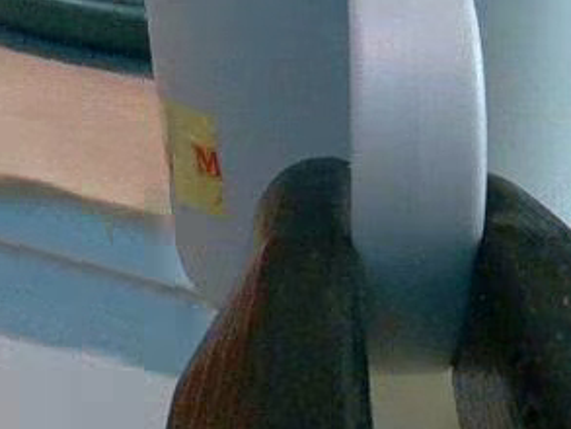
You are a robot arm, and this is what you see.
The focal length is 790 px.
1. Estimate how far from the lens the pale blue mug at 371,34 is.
77 millimetres
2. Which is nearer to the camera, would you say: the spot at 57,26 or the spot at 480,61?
The spot at 480,61
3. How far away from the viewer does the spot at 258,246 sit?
78 millimetres
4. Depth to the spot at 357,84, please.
75 millimetres
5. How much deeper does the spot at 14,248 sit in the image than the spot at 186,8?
170 millimetres
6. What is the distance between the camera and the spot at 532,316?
66 millimetres
